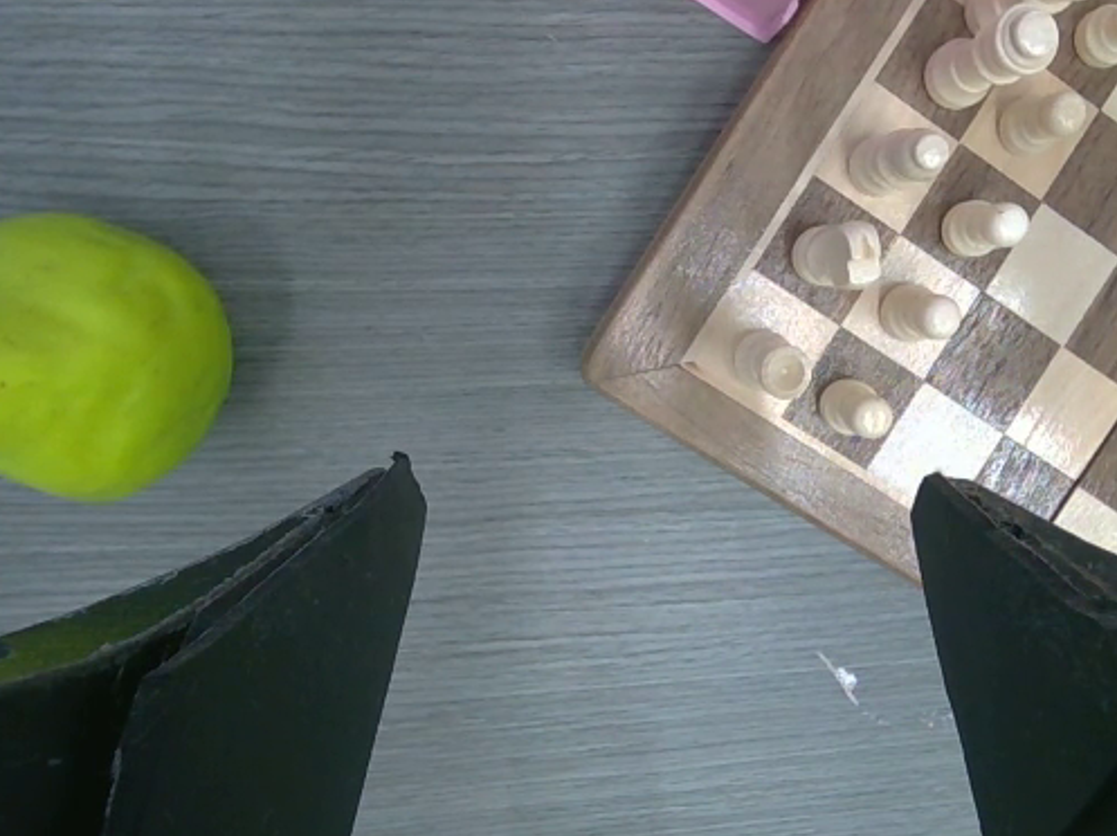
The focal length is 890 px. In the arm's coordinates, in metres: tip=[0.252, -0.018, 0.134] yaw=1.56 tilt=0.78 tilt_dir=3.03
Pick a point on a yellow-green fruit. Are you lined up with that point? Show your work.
Yellow-green fruit: at (97, 333)
Going straight down, the gripper lands at: (639, 416)
Error right in the image ~ -0.121 m
Error up in the image ~ 0.025 m
Image right, in the arm's axes = (cos(yaw), sin(yaw)) = (cos(1.56), sin(1.56)) = (0.011, 1.000)
Image up, in the arm's axes = (-sin(yaw), cos(yaw)) = (-1.000, 0.011)
Move = error right * image right + error up * image up = -0.121 * (0.011, 1.000) + 0.025 * (-1.000, 0.011) = (-0.026, -0.121) m
Goal = tip + move = (0.252, -0.018) + (-0.026, -0.121) = (0.226, -0.139) m
Distance to move = sqrt((-0.026)**2 + (-0.121)**2) = 0.124 m
Lined up (within 0.02 m)? 0.124 >= 0.02, so no
